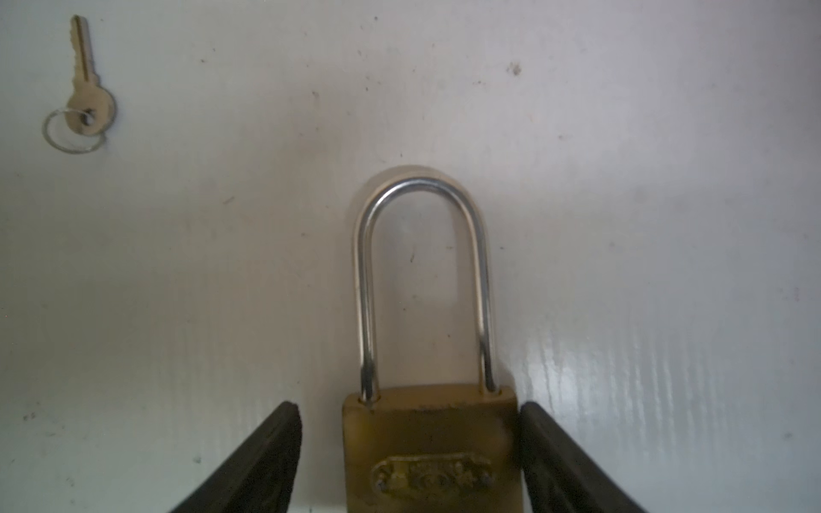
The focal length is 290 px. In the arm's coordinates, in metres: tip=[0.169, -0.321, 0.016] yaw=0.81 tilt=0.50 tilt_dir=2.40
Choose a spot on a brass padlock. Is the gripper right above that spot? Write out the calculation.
Brass padlock: pixel (431, 439)
Spot straight below the gripper: (407, 422)
Gap right in the picture ≈ 0.008 m
Gap up in the picture ≈ -0.002 m
Picture right, in the arm's axes = (cos(yaw), sin(yaw)) = (cos(0.81), sin(0.81)) = (0.689, 0.724)
Picture up, in the arm's axes = (-sin(yaw), cos(yaw)) = (-0.724, 0.689)
Move = gap right × picture right + gap up × picture up = 0.008 × (0.689, 0.724) + (-0.002) × (-0.724, 0.689) = (0.007, 0.004) m
Target = tip + move = (0.169, -0.321) + (0.007, 0.004) = (0.176, -0.317) m
Length of the move = √(0.007² + 0.004²) = 0.008 m
Lined up (within 0.02 m)? 0.008 < 0.02, so yes
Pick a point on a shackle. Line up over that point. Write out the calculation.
Shackle: pixel (443, 186)
Spot straight below the gripper: (407, 422)
Gap right in the picture ≈ 0.013 m
Gap up in the picture ≈ 0.075 m
Picture right, in the arm's axes = (cos(yaw), sin(yaw)) = (cos(0.81), sin(0.81)) = (0.689, 0.724)
Picture up, in the arm's axes = (-sin(yaw), cos(yaw)) = (-0.724, 0.689)
Move = gap right × picture right + gap up × picture up = 0.013 × (0.689, 0.724) + 0.075 × (-0.724, 0.689) = (-0.045, 0.061) m
Target = tip + move = (0.169, -0.321) + (-0.045, 0.061) = (0.124, -0.260) m
Length of the move = √((-0.045)² + 0.061²) = 0.076 m
Lined up before the move (within 0.02 m)? 0.076 ≥ 0.02, so no
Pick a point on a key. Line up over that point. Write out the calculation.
Key: pixel (92, 100)
Spot straight below the gripper: (407, 422)
Gap right in the picture ≈ -0.119 m
Gap up in the picture ≈ 0.106 m
Picture right, in the arm's axes = (cos(yaw), sin(yaw)) = (cos(0.81), sin(0.81)) = (0.689, 0.724)
Picture up, in the arm's axes = (-sin(yaw), cos(yaw)) = (-0.724, 0.689)
Move = gap right × picture right + gap up × picture up = -0.119 × (0.689, 0.724) + 0.106 × (-0.724, 0.689) = (-0.159, -0.013) m
Target = tip + move = (0.169, -0.321) + (-0.159, -0.013) = (0.010, -0.334) m
Length of the move = √((-0.159)² + (-0.013)²) = 0.160 m
Lined up before the move (within 0.02 m)? 0.160 ≥ 0.02, so no
